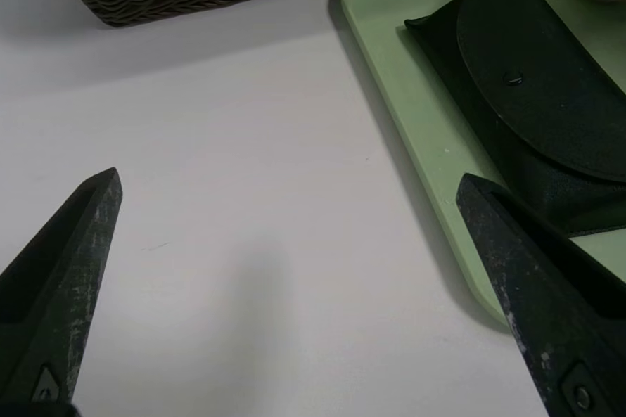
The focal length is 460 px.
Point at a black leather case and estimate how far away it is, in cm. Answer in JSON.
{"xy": [582, 155], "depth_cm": 21.8}
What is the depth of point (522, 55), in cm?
24.7
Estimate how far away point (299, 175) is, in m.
0.262
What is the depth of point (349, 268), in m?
0.235
